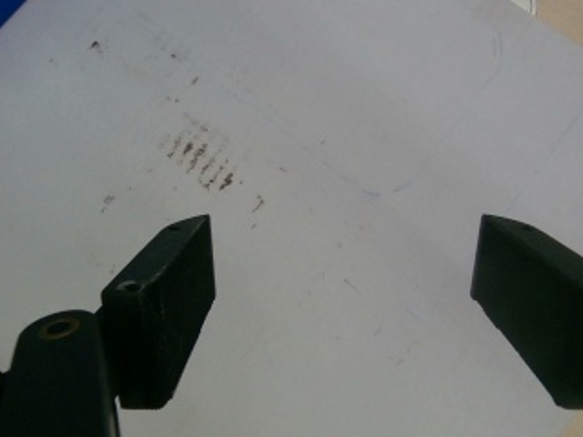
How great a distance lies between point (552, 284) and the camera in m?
0.075

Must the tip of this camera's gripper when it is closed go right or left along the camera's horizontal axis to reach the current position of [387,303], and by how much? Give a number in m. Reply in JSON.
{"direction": "right", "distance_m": 0.060}

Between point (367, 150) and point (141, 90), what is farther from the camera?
point (141, 90)

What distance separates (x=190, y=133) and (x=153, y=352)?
0.289 m

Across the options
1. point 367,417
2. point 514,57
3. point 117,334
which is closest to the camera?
point 117,334

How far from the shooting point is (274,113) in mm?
331

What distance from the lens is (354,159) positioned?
31.8 centimetres

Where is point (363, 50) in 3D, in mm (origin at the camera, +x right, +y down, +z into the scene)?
(61, -142, 330)

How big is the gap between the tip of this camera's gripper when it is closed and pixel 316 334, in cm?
20.9

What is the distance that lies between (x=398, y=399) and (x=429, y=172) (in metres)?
0.175

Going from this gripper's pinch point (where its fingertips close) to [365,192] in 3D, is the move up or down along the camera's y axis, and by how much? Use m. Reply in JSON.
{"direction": "up", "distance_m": 0.027}

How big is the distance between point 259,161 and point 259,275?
9.3 cm

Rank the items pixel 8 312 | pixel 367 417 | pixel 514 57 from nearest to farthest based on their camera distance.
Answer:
pixel 367 417 → pixel 514 57 → pixel 8 312

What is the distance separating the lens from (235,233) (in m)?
0.322

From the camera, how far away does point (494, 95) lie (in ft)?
1.021

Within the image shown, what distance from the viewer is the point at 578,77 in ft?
1.003

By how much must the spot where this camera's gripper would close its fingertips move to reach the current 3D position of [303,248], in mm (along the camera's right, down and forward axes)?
(-4, 17, 202)

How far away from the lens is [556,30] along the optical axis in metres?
0.313

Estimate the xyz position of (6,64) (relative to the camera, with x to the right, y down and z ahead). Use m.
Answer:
(-0.261, -0.142, 0.372)

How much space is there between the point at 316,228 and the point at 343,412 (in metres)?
0.140

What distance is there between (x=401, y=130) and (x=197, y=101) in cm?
17.3

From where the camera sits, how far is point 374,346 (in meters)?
0.297

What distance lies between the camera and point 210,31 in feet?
1.145

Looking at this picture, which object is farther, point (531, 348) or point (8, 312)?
point (8, 312)

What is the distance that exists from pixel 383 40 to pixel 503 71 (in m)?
0.101

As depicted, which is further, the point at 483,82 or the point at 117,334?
the point at 483,82

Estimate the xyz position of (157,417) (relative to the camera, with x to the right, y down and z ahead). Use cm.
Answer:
(-10.4, 15.5, 31.1)
